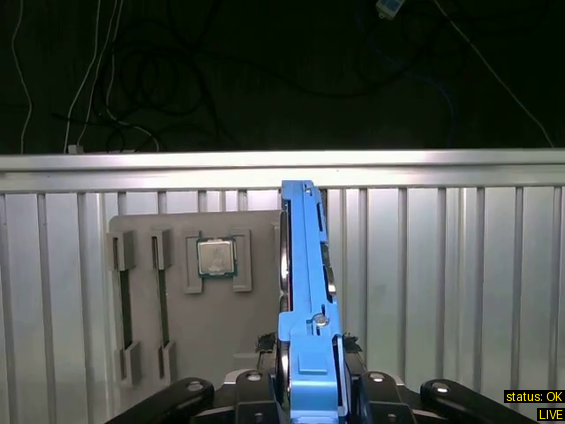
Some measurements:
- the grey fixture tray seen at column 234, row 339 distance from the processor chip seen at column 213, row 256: 8.8 cm
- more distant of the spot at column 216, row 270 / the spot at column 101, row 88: The spot at column 101, row 88
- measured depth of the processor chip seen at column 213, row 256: 32.9 cm
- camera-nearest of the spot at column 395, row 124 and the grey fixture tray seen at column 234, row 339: The grey fixture tray seen at column 234, row 339
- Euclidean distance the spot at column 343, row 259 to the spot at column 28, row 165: 32.6 cm
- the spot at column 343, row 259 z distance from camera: 35.2 cm
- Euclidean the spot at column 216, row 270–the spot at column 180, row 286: 4.4 cm
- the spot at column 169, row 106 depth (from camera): 116.1 cm
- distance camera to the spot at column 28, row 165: 34.0 cm
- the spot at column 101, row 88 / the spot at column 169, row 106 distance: 23.8 cm
